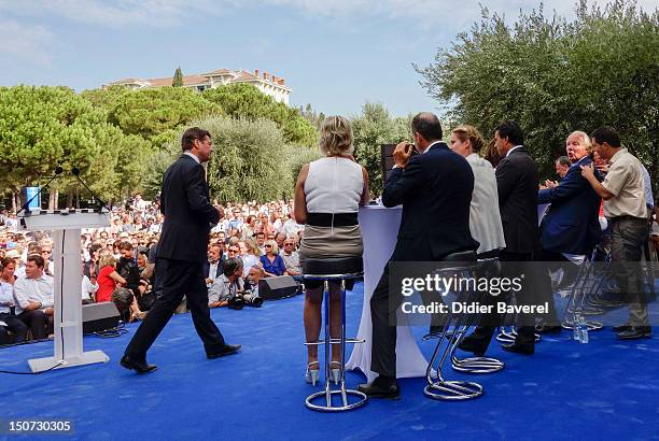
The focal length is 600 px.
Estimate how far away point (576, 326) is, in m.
5.16
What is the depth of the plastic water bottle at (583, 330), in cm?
509.8
